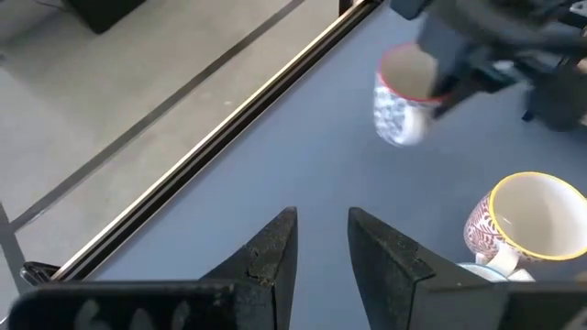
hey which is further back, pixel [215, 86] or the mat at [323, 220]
Pixel [215, 86] is deeper.
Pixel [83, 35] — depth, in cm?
The depth is 230.9 centimeters.
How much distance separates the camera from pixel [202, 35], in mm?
2094 millimeters from the camera.
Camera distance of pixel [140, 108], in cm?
Estimated at 186.5 centimeters.
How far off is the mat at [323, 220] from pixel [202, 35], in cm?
It's about 208.9 centimeters.
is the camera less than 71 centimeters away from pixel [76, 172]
No
